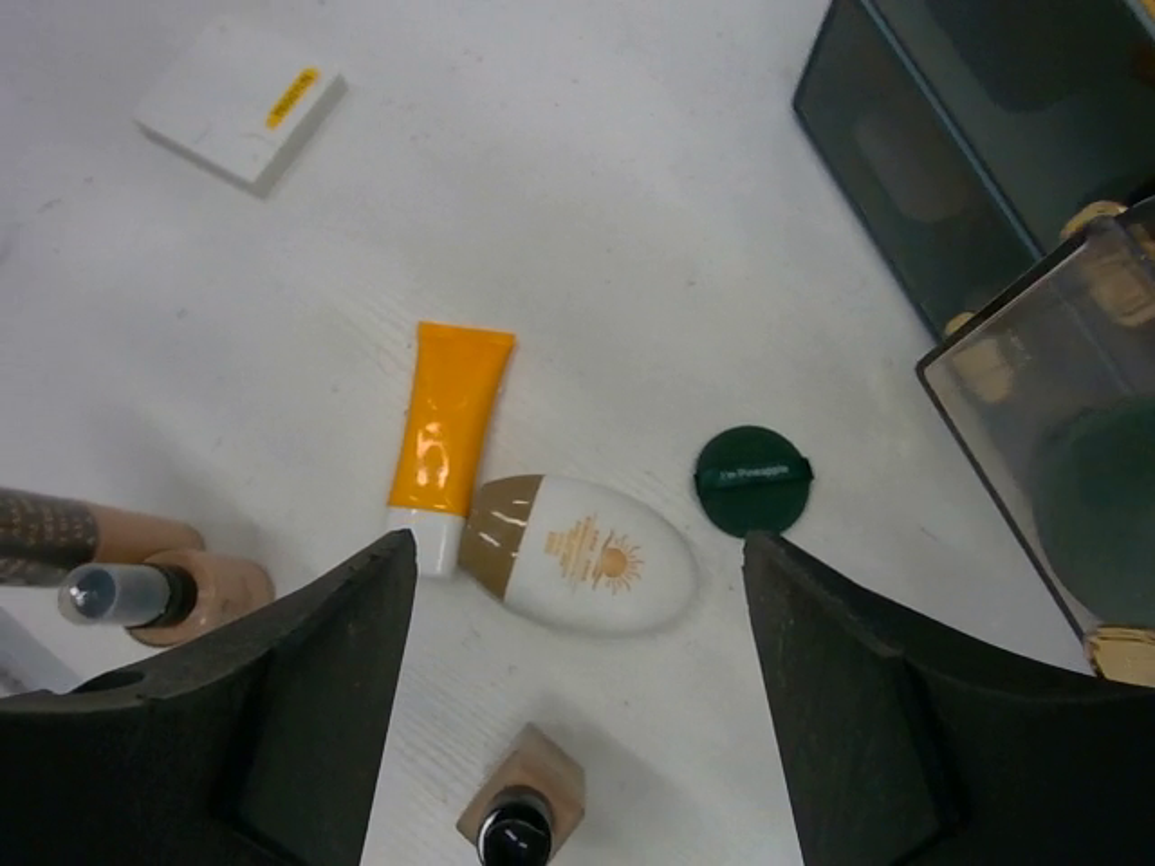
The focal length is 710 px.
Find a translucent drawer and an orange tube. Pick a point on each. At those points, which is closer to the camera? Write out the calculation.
Translucent drawer: pixel (1038, 415), depth ≈ 27.7 cm
Orange tube: pixel (443, 439), depth ≈ 30.7 cm
Depths: 27.7 < 30.7
Answer: translucent drawer
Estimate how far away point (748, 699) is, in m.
0.30
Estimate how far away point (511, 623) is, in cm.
30.5
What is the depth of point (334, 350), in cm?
33.4
